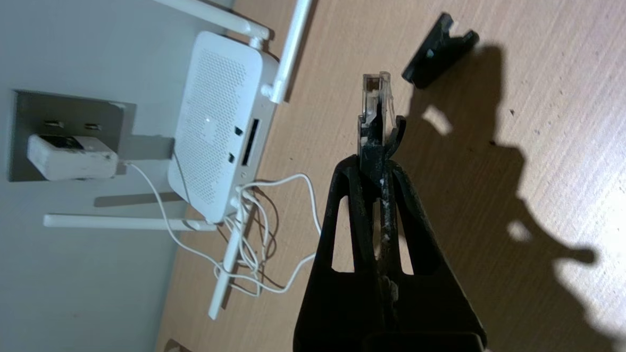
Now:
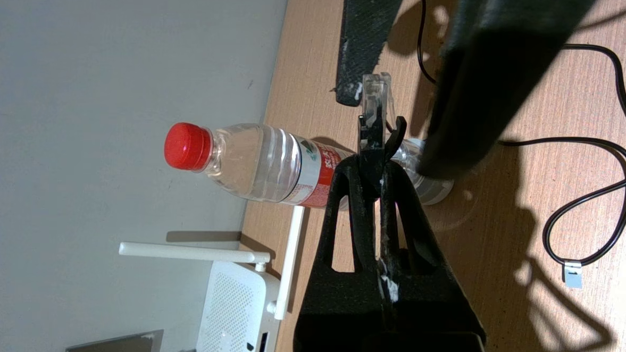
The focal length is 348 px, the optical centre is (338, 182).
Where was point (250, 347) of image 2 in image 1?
[238, 131]
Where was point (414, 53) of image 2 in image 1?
out of view
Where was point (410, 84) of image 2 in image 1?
out of view
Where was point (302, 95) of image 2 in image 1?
out of view
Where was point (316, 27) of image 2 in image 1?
out of view
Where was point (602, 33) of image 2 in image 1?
out of view
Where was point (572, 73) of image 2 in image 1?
out of view
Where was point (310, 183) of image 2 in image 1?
out of view
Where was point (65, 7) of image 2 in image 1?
out of view
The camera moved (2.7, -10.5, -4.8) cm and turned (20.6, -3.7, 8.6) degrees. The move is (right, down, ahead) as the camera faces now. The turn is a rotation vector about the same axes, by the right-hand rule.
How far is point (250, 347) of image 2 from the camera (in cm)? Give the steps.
In image 1: (238, 131)
Lens distortion: small
Corrected for the turn = (238, 131) rotated by (-20.6, 3.7, -8.6) degrees = (263, 271)
Disparity in y = 271 − 347 = -76 px
Pixels from centre = 271 − 182 = 89 px
Depth = (focal length × move down − pixels from centre × move ahead) / disparity = (348 × (-10.5) − 89 × (-4.8)) / (-76) = (-3654 − (-427.2)) / (-76) = -3226.8 / (-76) = 42.5 cm
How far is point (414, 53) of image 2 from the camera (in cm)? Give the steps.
In image 1: out of view, so can't triangulate
Estimated depth ≈ 37.5 cm
